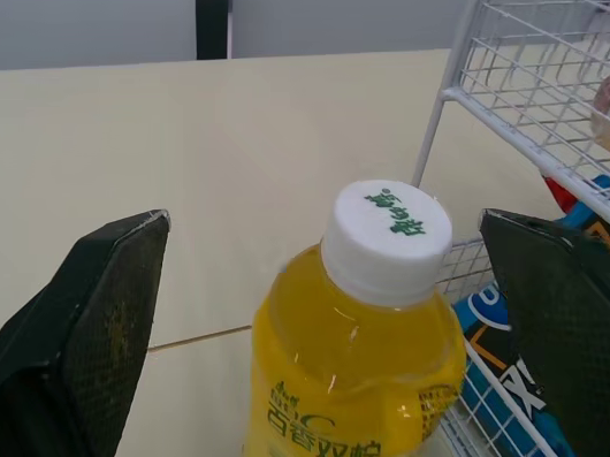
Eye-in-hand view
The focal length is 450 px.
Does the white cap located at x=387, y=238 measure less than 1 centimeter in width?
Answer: No.
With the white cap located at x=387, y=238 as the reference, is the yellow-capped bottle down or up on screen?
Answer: down
